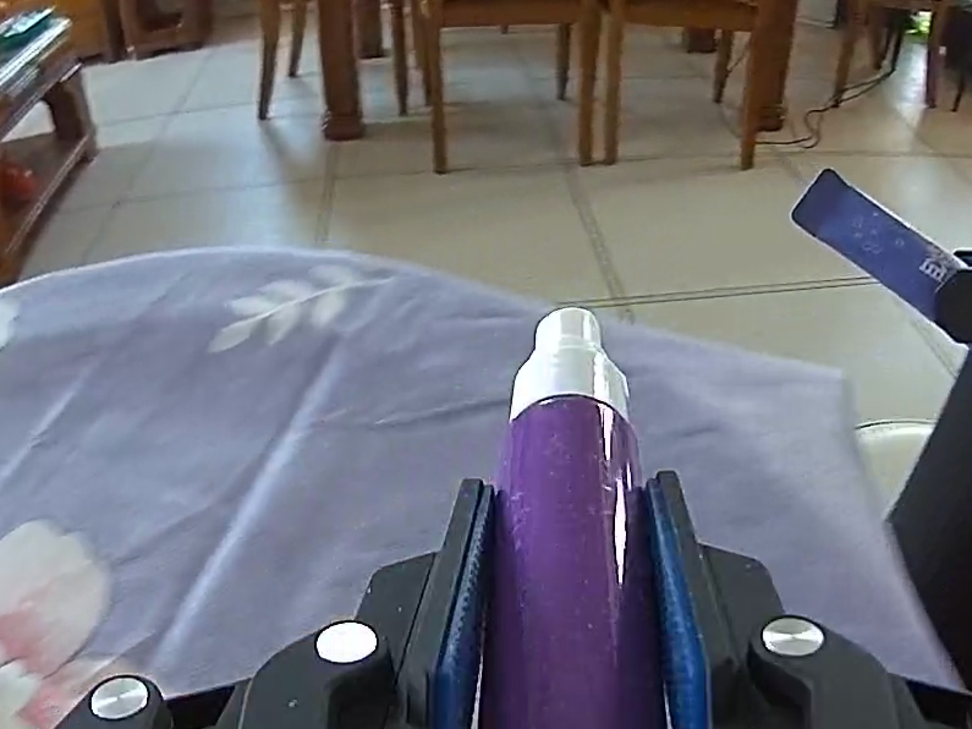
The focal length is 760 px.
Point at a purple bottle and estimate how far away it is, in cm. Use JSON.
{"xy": [576, 601], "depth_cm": 8.9}
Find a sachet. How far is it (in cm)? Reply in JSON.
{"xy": [882, 252], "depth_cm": 17.8}
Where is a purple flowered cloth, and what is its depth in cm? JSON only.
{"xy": [99, 478], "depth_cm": 23.1}
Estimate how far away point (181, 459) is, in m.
0.242
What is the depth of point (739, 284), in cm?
158.4
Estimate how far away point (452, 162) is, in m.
1.951
